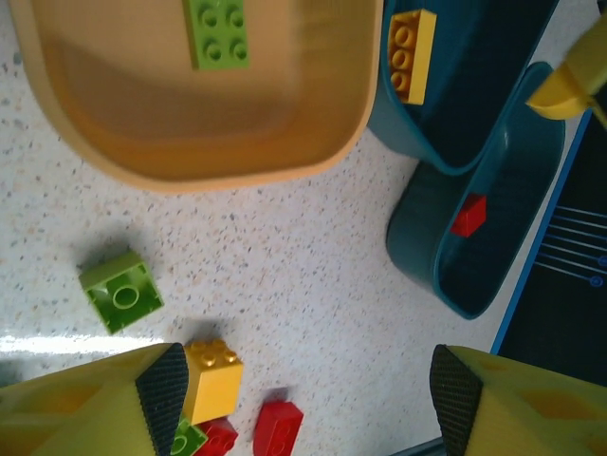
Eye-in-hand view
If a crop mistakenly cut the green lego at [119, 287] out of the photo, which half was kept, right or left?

right

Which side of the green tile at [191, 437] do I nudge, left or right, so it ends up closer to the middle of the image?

left

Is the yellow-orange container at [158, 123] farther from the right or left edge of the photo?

right

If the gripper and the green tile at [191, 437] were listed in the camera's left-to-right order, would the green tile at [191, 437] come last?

no

